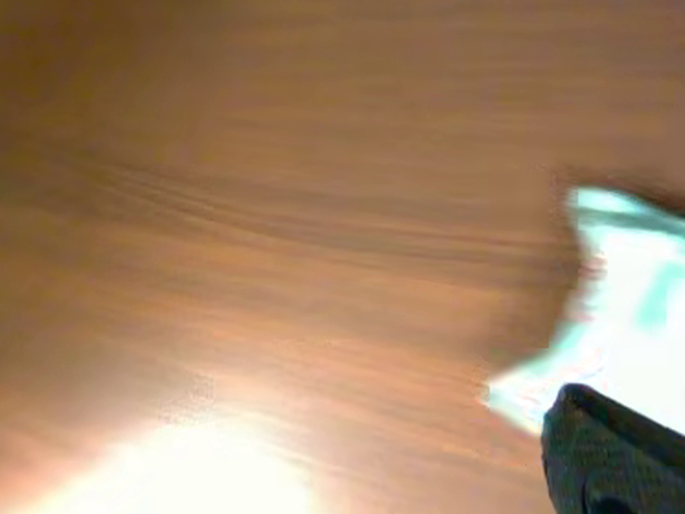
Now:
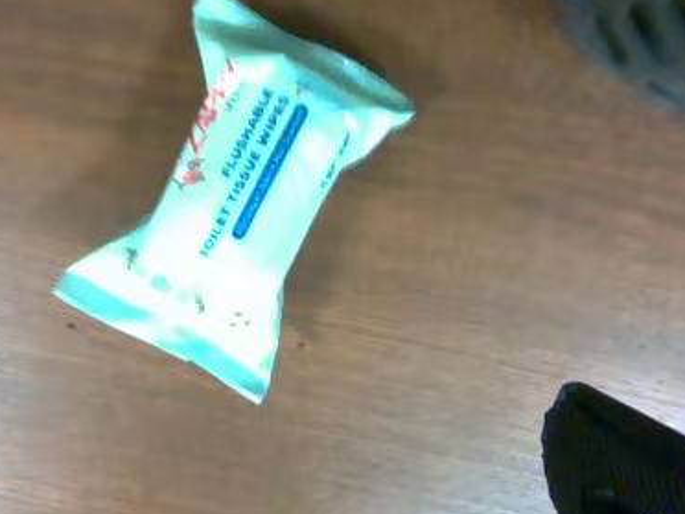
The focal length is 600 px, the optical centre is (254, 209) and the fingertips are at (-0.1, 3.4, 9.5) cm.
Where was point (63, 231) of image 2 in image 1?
[477, 357]
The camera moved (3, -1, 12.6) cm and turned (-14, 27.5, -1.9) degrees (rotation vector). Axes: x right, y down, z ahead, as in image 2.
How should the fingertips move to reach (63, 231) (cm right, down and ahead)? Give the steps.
Same point in image 1: (477, 357)
Lens distortion: small
Corrected for the turn = (477, 357) rotated by (14, -27.5, 1.9) degrees = (174, 203)
Parallax in x = 174 - 63 = 111 px
Pixels from centre = 174 - 254 = -80 px
Depth = (focal length * move right - pixels from centre * move ahead) / parallax = (600 * 3 - (-80) * 12.6) / 111 = (1800 - (-1008)) / 111 = 2808 / 111 = 25.3 cm
Right of the camera = (x - centre x) * depth / focal length = (63 - 254) * 25.3 / 600 = -8.1 cm
Down from the camera = (y - centre y) * depth / focal length = (231 - 209) * 25.3 / 600 = 0.9 cm
From the fingertips = (right, down, depth) - fingertips = (-8.1, 0.9, 25.3) - (-0.1, 3.4, 9.5) = (-8.0, -2.5, 15.8) cm
Between the fingers? no
